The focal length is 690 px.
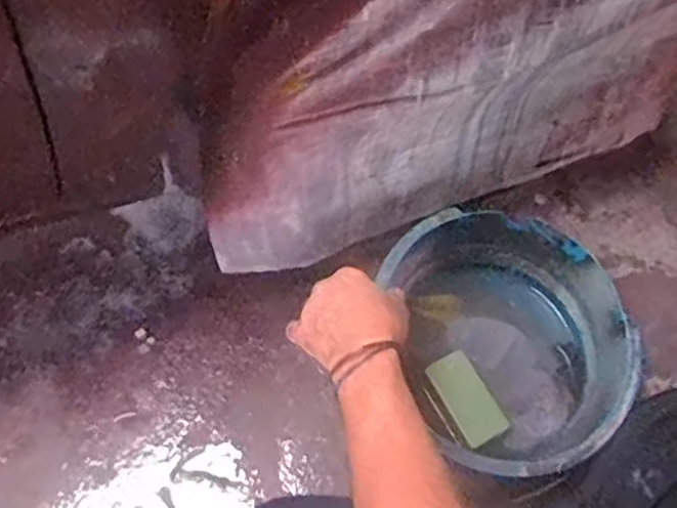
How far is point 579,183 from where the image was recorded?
3.223 feet

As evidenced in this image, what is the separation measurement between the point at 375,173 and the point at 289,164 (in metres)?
0.123

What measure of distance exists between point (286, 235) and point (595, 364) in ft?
1.180

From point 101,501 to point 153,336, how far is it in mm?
209

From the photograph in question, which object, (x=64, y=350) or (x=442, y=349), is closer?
(x=442, y=349)

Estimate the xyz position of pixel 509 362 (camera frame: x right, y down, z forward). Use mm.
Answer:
(190, 120, 762)

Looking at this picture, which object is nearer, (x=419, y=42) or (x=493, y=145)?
(x=419, y=42)

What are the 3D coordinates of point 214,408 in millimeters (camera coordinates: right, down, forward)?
(-155, 193, 861)

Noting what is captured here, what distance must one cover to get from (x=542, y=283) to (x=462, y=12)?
0.320m

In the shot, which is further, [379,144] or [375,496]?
[379,144]

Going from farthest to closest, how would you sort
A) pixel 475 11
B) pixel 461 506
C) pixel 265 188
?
pixel 265 188 → pixel 475 11 → pixel 461 506

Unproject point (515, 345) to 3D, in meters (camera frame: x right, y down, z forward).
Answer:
(0.197, 0.102, 0.766)

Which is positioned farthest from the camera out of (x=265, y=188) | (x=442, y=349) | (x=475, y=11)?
(x=442, y=349)

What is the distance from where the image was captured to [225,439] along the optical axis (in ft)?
2.755

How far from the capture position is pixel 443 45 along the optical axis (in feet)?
1.955

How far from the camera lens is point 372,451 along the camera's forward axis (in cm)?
47.5

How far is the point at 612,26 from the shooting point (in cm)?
64.5

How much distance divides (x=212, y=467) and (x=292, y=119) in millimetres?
442

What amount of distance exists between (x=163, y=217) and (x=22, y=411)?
311 millimetres

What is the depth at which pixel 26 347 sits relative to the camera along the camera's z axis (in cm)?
90.0

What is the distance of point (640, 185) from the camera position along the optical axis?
986 millimetres

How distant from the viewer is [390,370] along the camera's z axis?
524 mm

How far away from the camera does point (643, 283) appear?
0.917 metres
